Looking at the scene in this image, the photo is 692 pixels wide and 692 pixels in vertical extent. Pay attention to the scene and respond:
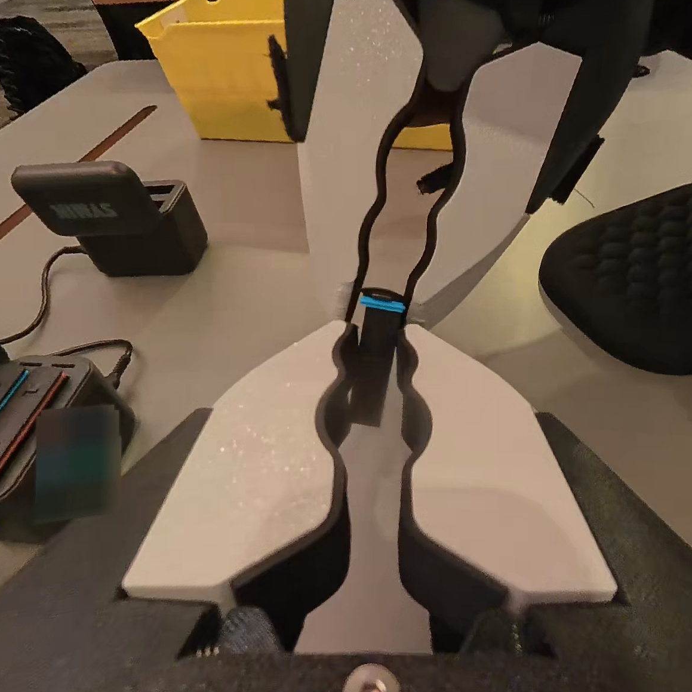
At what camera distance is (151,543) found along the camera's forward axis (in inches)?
2.73

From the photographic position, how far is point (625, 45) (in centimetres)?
12.3

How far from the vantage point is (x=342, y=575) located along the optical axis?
0.08 m

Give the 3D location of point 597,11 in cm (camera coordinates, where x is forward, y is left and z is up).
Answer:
(12.2, -6.5, 8.5)

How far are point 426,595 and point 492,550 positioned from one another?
0.01 m

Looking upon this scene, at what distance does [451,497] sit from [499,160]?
9.9 centimetres

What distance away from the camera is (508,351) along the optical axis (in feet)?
0.88

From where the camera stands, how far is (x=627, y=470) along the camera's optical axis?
0.21 m

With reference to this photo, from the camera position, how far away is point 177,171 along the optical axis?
1.555ft

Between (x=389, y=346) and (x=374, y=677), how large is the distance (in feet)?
0.31

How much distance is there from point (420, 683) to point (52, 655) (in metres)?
0.04

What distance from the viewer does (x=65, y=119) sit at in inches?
23.65

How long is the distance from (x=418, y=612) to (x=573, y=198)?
312 mm

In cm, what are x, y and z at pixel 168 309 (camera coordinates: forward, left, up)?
(33.5, 11.8, 2.4)

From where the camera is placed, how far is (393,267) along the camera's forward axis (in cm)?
33.2

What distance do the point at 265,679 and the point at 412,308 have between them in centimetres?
11.1

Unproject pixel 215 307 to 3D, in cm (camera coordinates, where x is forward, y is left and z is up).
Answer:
(33.0, 8.5, 2.5)

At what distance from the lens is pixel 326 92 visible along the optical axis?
5.25 inches
